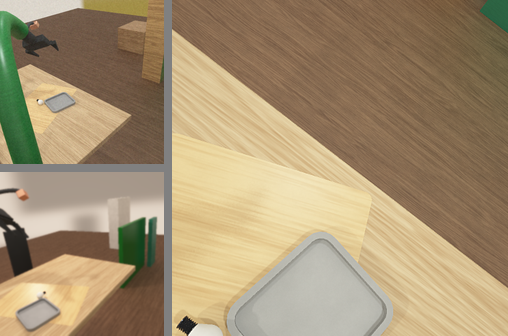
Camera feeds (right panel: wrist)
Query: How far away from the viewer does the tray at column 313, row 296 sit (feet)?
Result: 1.3
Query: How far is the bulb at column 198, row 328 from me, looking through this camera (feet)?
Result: 1.1
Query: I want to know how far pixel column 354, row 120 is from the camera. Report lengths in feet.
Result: 4.4
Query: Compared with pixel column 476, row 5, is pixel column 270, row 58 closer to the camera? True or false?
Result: true
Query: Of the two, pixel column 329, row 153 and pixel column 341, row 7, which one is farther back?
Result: pixel column 341, row 7
